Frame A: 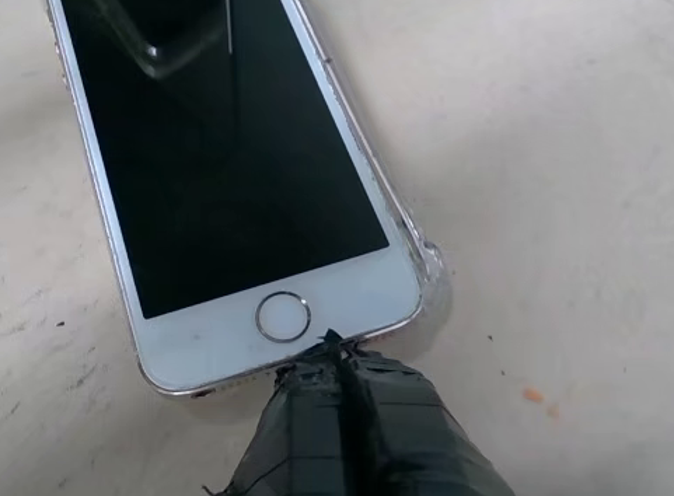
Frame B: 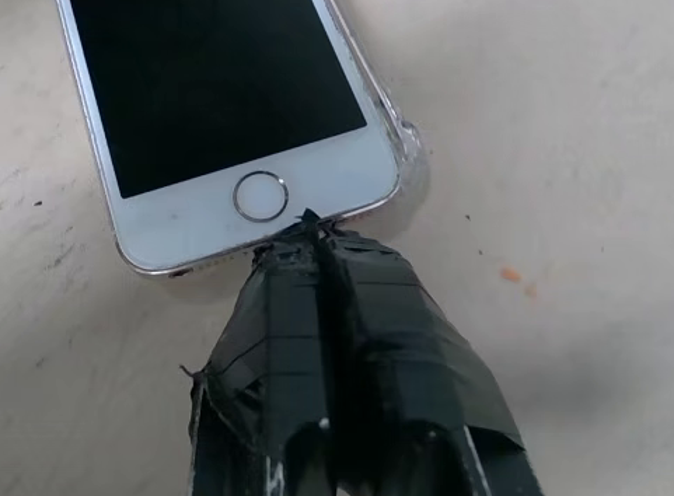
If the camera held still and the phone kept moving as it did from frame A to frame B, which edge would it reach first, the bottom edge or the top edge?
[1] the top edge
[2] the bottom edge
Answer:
[1] the top edge
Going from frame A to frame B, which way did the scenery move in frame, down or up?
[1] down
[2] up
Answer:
[2] up
